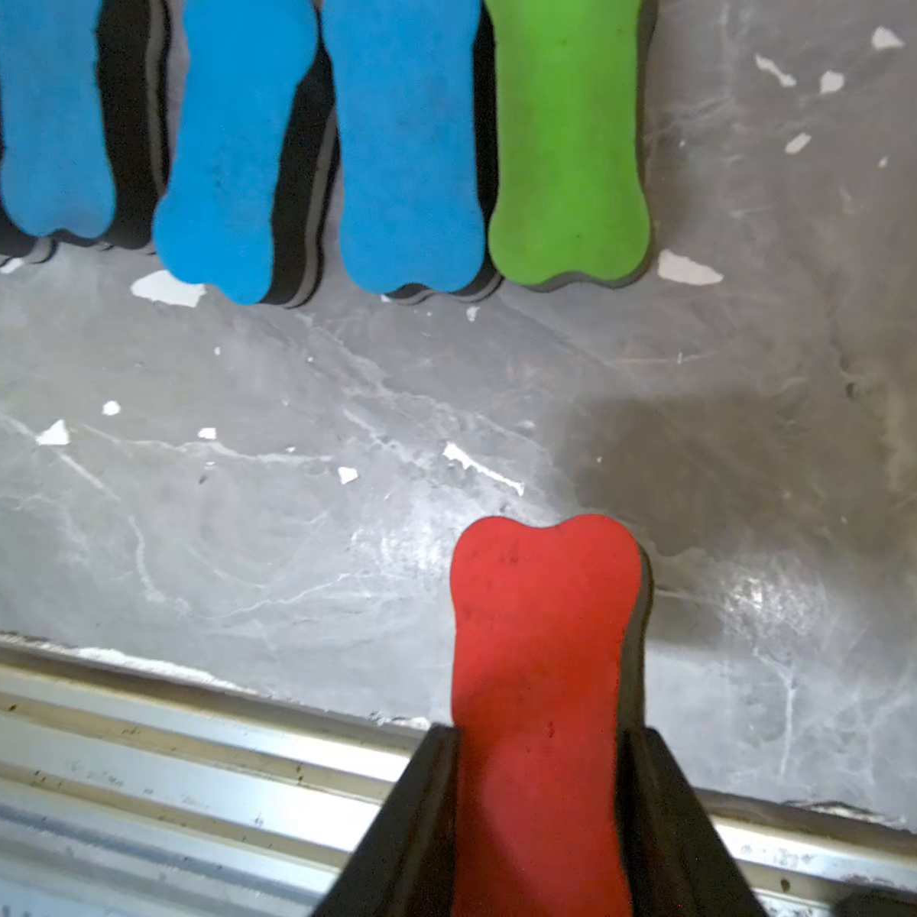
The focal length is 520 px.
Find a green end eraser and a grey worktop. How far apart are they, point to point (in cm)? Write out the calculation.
Green end eraser: at (565, 144), depth ≈ 11.4 cm
Grey worktop: at (895, 358), depth ≈ 12.7 cm
Difference across the image ≈ 9.2 cm
Depth difference = 12.7 - 11.4 = 1.3 cm
Total distance = √(difference across the image² + depth difference²) = √(9.2² + 1.3²) = 9.3 cm
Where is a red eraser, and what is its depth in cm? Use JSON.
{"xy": [542, 628], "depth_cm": 9.3}
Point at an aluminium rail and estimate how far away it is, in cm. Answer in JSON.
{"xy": [102, 713], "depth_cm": 19.5}
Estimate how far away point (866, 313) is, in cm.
12.7
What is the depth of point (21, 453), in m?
0.184
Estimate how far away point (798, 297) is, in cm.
12.9
